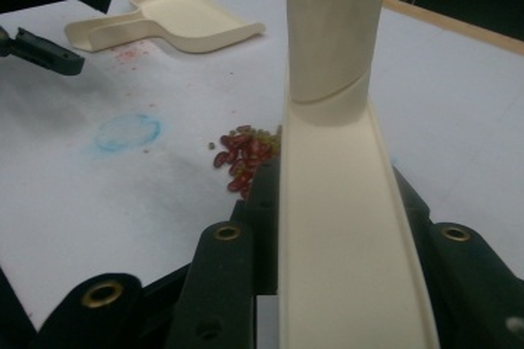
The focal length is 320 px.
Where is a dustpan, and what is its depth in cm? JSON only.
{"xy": [194, 23], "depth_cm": 38.4}
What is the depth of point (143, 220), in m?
0.198
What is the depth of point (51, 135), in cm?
24.4
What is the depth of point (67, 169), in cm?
22.3
